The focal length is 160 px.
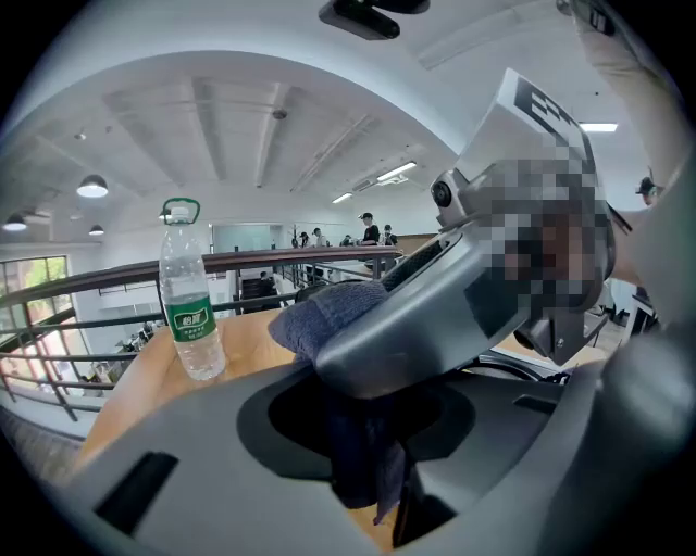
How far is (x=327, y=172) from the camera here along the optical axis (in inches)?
168.69

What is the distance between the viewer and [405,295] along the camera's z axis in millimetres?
68

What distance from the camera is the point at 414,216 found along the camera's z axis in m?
4.350

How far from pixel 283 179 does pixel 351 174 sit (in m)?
2.209

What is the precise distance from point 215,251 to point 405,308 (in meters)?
6.220

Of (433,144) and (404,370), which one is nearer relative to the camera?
(404,370)

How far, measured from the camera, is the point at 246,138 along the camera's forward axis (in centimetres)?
253.8

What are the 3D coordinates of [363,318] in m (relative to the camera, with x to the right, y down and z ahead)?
(0.006, 0.016, 0.061)

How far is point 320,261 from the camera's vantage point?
83.5 centimetres

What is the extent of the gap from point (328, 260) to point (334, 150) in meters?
3.609

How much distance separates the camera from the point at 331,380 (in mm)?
62

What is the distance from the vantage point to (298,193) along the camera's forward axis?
5332 millimetres

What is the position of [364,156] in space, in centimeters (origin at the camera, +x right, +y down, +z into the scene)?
(39.5, -299.4, 353.7)

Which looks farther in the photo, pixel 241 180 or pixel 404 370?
pixel 241 180

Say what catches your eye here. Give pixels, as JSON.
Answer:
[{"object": "cloth", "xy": [346, 434]}]

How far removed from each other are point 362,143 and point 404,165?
1038mm

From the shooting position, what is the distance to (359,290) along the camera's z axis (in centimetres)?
7.0

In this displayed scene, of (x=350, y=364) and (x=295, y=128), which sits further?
(x=295, y=128)
